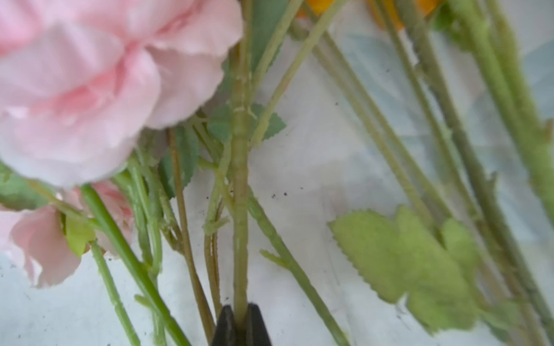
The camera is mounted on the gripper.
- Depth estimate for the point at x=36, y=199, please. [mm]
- 92 mm
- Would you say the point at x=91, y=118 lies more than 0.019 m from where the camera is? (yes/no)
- yes
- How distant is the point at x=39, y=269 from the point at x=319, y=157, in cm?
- 13.2 cm
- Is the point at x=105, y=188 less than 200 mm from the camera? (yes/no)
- yes
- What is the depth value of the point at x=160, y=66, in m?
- 0.052 m
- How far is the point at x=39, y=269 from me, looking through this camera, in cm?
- 8.8 cm
